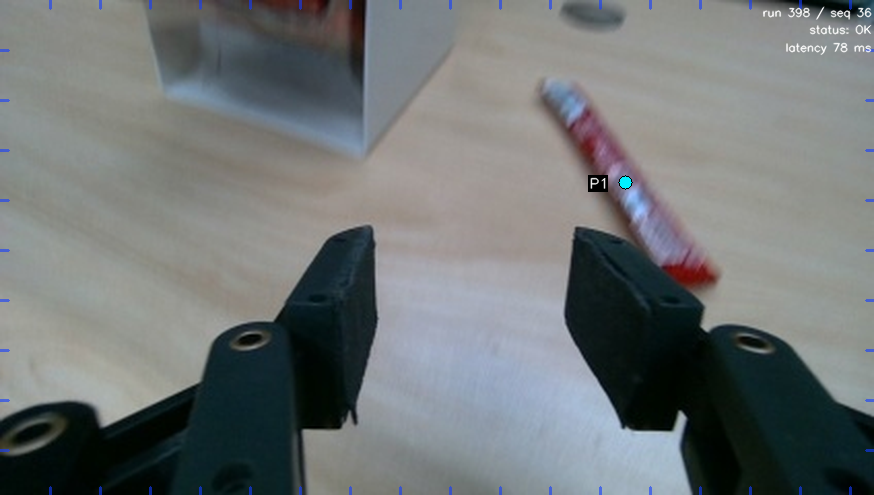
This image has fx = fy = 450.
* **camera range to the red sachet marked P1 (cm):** 22
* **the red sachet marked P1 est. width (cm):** 2
